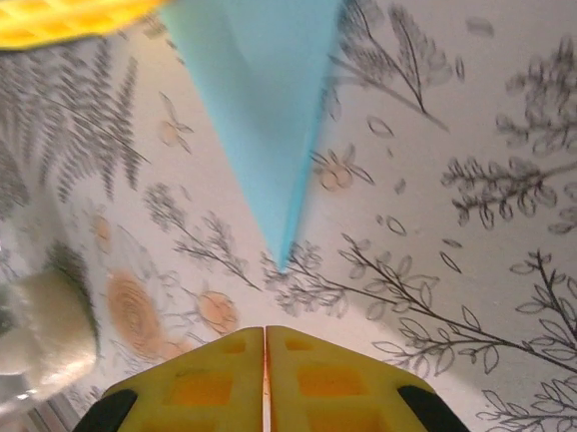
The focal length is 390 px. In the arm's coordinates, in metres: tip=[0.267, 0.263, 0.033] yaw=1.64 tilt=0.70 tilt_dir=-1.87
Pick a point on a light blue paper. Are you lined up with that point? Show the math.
Light blue paper: pixel (252, 21)
Spot straight below the gripper: (316, 305)
Offset right in the picture ≈ -0.020 m
Offset up in the picture ≈ 0.080 m
Picture right, in the arm's axes = (cos(yaw), sin(yaw)) = (cos(1.64), sin(1.64)) = (-0.069, 0.998)
Picture up, in the arm's axes = (-sin(yaw), cos(yaw)) = (-0.998, -0.069)
Move = offset right × picture right + offset up × picture up = -0.020 × (-0.069, 0.998) + 0.080 × (-0.998, -0.069) = (-0.078, -0.025) m
New position = tip + move = (0.267, 0.263) + (-0.078, -0.025) = (0.189, 0.238) m
Distance to move = √((-0.078)² + (-0.025)²) = 0.082 m
Lined up (within 0.02 m)? 0.082 ≥ 0.02, so no
